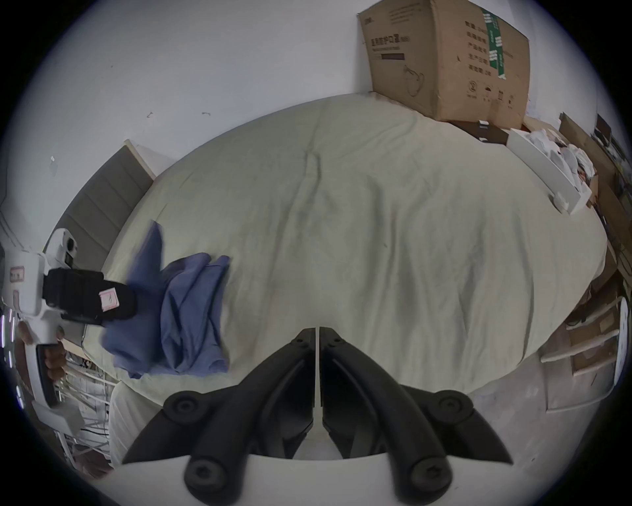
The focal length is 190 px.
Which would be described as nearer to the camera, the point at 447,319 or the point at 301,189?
the point at 447,319

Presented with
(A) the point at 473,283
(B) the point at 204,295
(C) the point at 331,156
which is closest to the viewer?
(A) the point at 473,283

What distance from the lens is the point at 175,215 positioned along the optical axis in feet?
1.337

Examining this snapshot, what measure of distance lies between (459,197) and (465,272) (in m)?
0.133

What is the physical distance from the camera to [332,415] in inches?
2.73

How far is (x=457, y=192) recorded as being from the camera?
233 mm

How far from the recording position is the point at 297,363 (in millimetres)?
68

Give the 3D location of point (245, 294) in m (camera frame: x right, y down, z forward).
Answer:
(-0.089, 0.052, 0.222)

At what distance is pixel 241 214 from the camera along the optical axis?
31.6 centimetres

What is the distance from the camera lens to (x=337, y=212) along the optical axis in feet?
0.851

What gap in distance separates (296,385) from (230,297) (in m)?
0.192

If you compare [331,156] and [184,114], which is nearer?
[331,156]

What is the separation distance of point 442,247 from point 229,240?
1.008ft

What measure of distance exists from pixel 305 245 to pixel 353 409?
20.1 centimetres

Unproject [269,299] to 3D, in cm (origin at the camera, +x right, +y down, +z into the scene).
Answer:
(-5.5, 5.4, 21.1)

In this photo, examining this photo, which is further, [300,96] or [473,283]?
[300,96]

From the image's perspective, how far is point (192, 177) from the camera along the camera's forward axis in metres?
0.535

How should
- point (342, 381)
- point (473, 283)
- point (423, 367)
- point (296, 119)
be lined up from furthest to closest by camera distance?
point (296, 119) > point (473, 283) > point (423, 367) > point (342, 381)

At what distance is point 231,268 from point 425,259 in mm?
254

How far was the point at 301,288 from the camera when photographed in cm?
20.9

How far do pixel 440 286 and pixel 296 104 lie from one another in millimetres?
1049

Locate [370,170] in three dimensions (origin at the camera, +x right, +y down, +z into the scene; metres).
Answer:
(0.096, -0.144, 0.298)

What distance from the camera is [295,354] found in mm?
73
